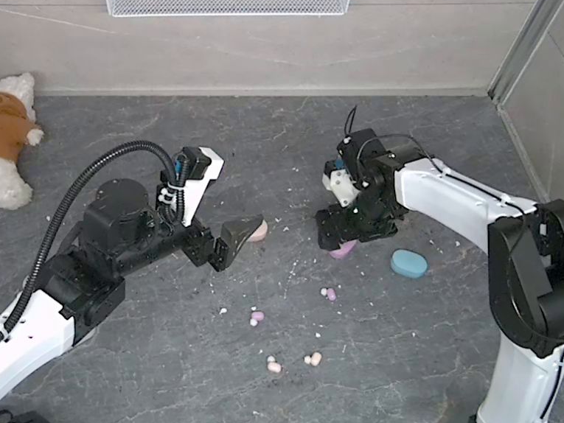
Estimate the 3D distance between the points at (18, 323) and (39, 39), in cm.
77.0
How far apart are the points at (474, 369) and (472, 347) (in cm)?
3.4
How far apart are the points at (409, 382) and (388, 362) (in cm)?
4.0
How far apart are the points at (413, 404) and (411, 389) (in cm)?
2.1
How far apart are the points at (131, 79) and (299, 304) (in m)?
0.634
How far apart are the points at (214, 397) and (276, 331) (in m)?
0.143
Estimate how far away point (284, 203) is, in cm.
104.9
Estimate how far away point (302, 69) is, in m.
1.221
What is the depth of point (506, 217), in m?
0.544
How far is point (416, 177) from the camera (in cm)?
67.3
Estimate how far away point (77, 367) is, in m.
0.852
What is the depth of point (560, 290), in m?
0.517
